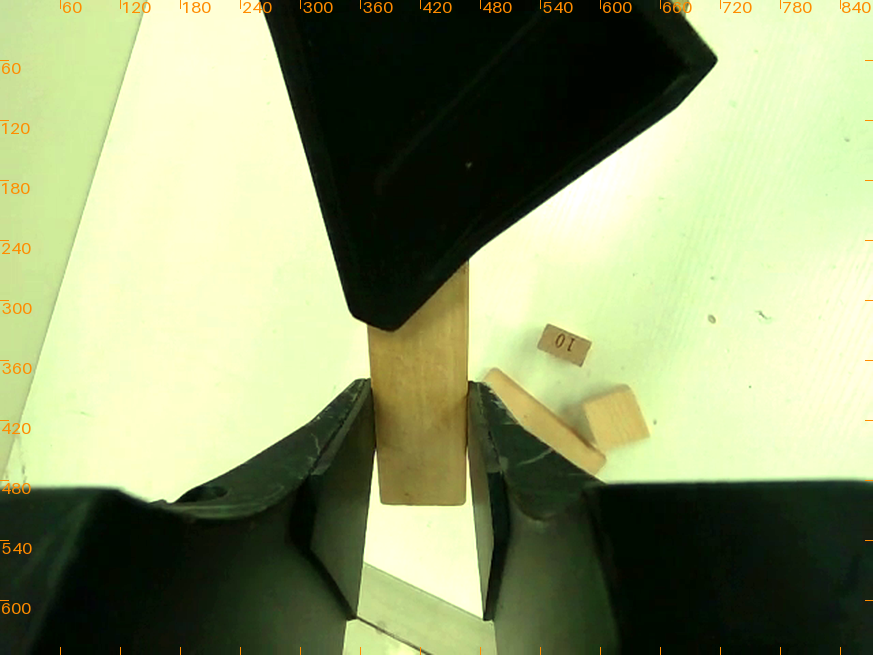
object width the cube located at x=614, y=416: 30 mm
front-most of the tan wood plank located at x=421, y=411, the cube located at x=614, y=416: the tan wood plank
